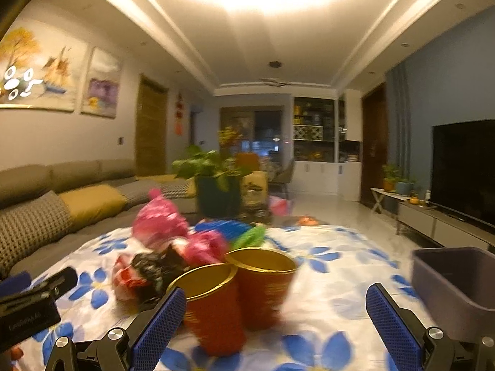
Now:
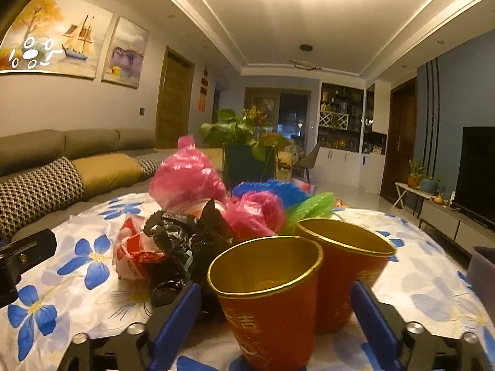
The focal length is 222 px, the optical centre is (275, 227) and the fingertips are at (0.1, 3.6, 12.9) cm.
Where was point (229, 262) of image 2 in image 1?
[182, 283]
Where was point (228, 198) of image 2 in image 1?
[190, 234]
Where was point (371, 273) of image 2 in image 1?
[278, 285]
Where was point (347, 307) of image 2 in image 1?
[267, 310]
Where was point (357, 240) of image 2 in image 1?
[268, 262]
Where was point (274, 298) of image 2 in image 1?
[199, 302]
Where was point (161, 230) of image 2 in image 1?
[142, 265]
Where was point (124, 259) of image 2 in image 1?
[120, 286]
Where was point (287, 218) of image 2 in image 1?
[229, 248]
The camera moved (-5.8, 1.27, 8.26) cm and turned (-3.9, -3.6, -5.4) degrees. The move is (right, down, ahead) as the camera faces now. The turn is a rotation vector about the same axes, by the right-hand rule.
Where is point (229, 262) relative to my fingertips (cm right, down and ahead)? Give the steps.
Same point in image 1: (182, 283)
Lens distortion: too large to triangulate
Depth ≈ 14.0 cm
Right of the camera = (x − centre x) × depth / focal length = (229 − 275) × 14.0 / 222 = -2.9 cm
Down from the camera = (y − centre y) × depth / focal length = (262 − 227) × 14.0 / 222 = 2.2 cm
From the fingertips = (right, down, depth) − fingertips = (-2.9, 2.2, 14.0) − (0.1, 3.6, 12.9) = (-3.0, -1.4, 1.1) cm
Would the fingertips close on that exact spot? maybe
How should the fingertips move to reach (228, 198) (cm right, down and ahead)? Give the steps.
Same point in image 1: (190, 234)
Lens distortion: too large to triangulate
Depth ≈ 28.3 cm
Right of the camera ≈ -6.2 cm
Down from the camera ≈ -3.8 cm
From the fingertips = (right, down, depth) − fingertips = (-6.2, -3.8, 28.3) − (0.1, 3.6, 12.9) = (-6.3, -7.4, 15.4) cm
Would the fingertips close on that exact spot? no
